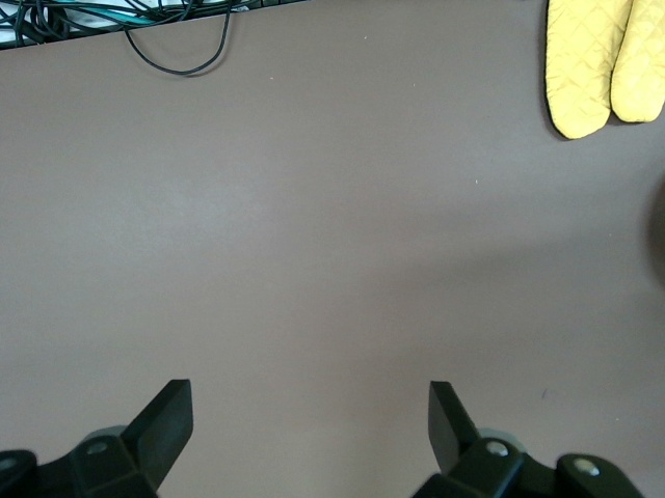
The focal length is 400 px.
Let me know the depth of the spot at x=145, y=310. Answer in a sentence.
Looking through the camera, the spot at x=145, y=310 is about 64.5 cm away.
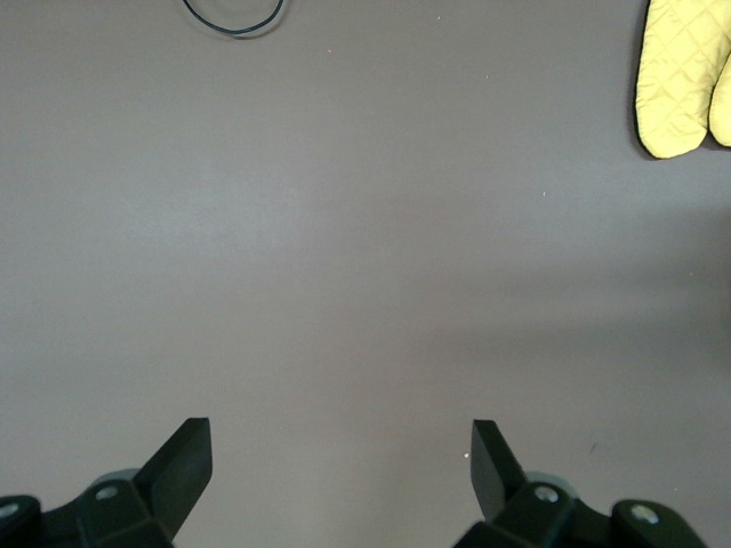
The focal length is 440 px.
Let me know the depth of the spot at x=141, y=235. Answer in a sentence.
Looking through the camera, the spot at x=141, y=235 is about 62.6 cm away.
